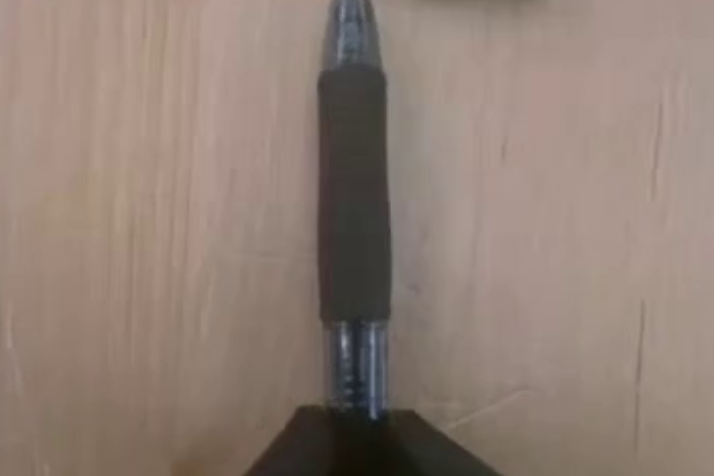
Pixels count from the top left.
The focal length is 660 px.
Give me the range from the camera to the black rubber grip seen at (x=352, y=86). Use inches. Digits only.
3.5
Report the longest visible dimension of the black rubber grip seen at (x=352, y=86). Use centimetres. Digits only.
3.4
